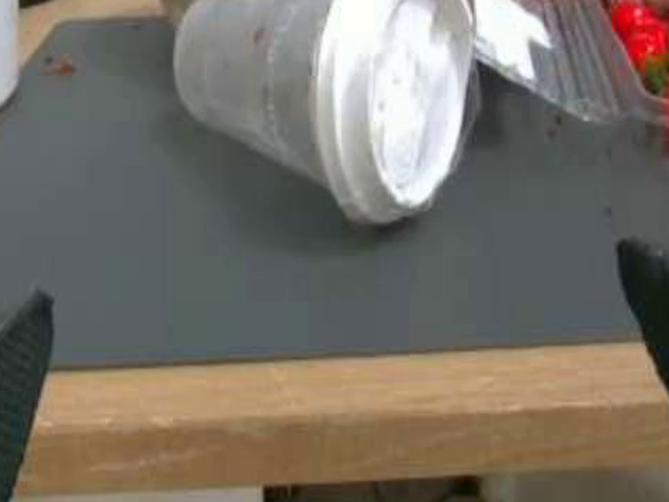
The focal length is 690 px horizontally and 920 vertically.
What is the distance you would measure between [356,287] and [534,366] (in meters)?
0.070

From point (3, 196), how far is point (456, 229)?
0.719 ft

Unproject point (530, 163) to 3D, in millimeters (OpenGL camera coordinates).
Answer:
(99, 33, -360)

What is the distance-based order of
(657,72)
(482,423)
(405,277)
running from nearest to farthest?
(482,423), (405,277), (657,72)

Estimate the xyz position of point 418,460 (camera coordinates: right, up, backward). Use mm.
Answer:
(26, -51, -226)

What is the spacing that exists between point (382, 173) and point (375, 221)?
0.080ft

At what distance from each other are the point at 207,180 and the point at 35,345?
0.239 meters

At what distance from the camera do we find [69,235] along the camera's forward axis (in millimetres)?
300

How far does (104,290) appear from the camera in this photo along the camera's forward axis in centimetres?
26.8

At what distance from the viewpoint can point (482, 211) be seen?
1.050 ft

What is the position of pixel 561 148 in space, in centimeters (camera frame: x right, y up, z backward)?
(12.0, 4.1, -37.6)

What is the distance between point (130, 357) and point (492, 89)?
28.7 cm

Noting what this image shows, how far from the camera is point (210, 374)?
0.232m

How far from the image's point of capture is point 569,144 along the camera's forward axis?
1.243 feet

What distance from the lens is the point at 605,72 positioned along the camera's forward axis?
377 millimetres

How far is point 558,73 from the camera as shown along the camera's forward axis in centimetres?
38.9

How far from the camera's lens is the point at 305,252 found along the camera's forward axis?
11.42 inches

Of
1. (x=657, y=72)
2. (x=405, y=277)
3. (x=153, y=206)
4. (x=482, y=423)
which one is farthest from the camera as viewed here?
(x=657, y=72)

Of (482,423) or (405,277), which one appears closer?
(482,423)

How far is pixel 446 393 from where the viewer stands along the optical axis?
228 mm

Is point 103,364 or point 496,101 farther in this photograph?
point 496,101

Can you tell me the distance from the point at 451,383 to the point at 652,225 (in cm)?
13.6

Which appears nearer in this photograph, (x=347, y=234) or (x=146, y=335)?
(x=146, y=335)
